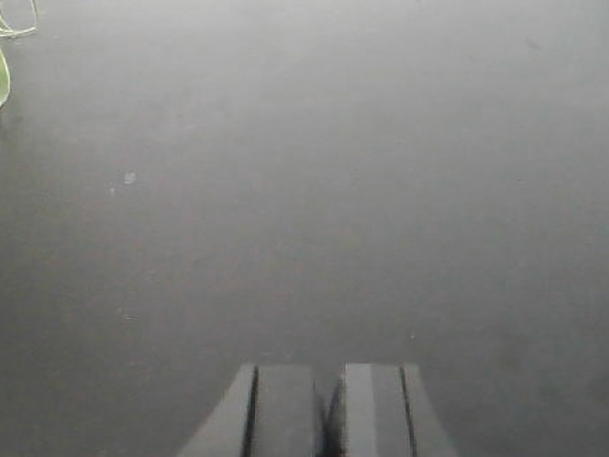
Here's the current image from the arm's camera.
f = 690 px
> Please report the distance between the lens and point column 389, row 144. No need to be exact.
46 cm
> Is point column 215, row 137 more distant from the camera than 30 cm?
yes
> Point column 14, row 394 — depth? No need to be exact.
30 cm
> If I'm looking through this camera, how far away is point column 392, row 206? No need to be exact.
40 cm
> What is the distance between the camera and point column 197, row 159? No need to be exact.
47 cm
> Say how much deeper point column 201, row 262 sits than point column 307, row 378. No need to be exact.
26 cm
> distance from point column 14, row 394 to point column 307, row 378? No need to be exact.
23 cm
